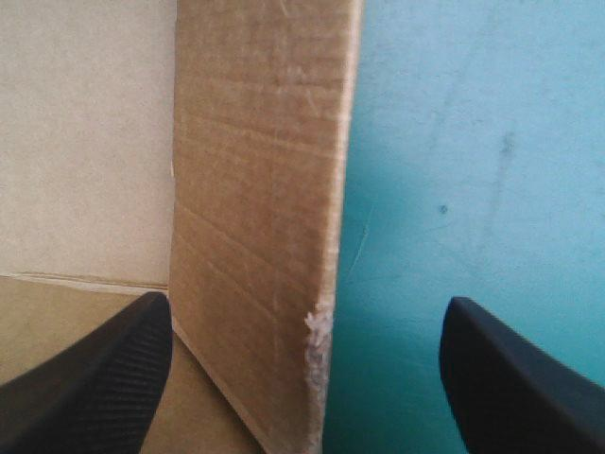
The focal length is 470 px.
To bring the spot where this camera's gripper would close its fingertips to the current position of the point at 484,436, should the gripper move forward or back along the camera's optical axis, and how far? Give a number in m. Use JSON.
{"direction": "back", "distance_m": 0.025}

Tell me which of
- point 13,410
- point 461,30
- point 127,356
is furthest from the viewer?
point 461,30

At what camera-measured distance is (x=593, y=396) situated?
3.02 inches

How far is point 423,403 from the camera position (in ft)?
0.745

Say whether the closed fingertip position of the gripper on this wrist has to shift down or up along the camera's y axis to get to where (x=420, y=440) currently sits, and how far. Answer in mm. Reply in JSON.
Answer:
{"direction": "down", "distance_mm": 83}

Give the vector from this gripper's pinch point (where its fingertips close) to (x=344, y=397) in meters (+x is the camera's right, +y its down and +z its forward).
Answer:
(0.020, 0.062, 0.106)

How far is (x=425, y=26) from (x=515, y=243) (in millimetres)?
102

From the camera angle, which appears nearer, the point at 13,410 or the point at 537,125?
the point at 13,410

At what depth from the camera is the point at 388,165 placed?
0.206 meters

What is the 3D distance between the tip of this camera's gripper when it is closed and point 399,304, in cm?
10.7

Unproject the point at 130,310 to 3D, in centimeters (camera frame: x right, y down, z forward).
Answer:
(-3.8, 2.4, 10.5)

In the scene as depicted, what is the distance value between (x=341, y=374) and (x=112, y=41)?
7.22 inches

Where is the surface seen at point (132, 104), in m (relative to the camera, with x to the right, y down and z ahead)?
(-0.074, -0.044, 0.205)

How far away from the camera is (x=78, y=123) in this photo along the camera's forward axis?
0.208 meters

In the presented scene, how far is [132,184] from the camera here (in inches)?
8.36

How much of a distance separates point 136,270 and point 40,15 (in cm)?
11.8

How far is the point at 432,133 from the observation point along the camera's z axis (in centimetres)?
20.3

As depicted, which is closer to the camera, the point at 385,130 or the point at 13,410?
the point at 13,410

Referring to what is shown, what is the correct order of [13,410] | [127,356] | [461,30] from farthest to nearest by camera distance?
[461,30], [127,356], [13,410]

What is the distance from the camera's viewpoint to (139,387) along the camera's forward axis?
0.334ft

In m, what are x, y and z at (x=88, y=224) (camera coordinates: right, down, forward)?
(-0.098, 0.009, 0.217)

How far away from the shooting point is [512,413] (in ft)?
0.280

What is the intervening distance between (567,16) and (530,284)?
11.5 centimetres

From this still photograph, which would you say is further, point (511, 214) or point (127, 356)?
point (511, 214)

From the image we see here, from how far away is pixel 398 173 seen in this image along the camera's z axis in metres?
0.206

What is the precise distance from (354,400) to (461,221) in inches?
3.96

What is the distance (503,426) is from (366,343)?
0.446 feet
